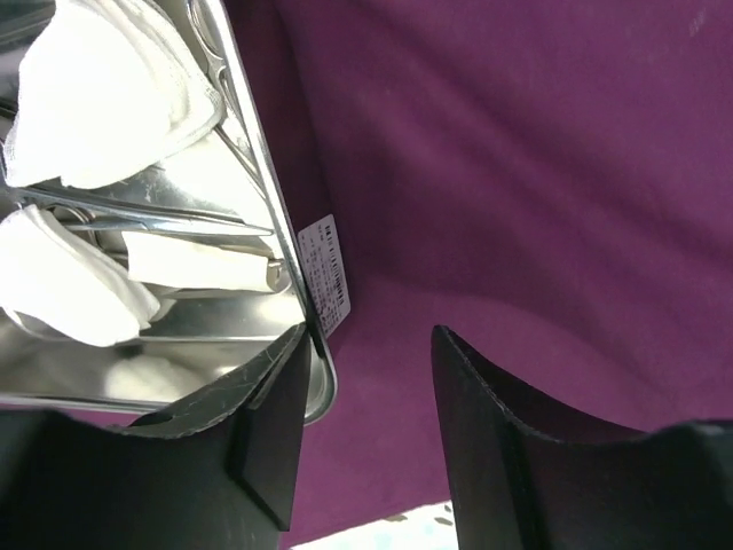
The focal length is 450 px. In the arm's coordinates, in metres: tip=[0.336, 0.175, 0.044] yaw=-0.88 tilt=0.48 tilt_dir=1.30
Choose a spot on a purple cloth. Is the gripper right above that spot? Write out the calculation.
Purple cloth: at (528, 154)
Going straight down, the gripper lands at: (395, 291)
Error right in the picture ≈ 0.042 m
Error up in the picture ≈ 0.057 m
Picture right, in the arm's axes = (cos(yaw), sin(yaw)) = (cos(-0.88), sin(-0.88)) = (0.637, -0.771)
Picture up, in the arm's axes = (-sin(yaw), cos(yaw)) = (0.771, 0.637)
Move = error right × picture right + error up × picture up = 0.042 × (0.637, -0.771) + 0.057 × (0.771, 0.637) = (0.071, 0.004) m
Target = tip + move = (0.336, 0.175) + (0.071, 0.004) = (0.407, 0.179) m
Distance to move = √(0.071² + 0.004²) = 0.071 m
Lined up (within 0.02 m)? 0.071 ≥ 0.02, so no
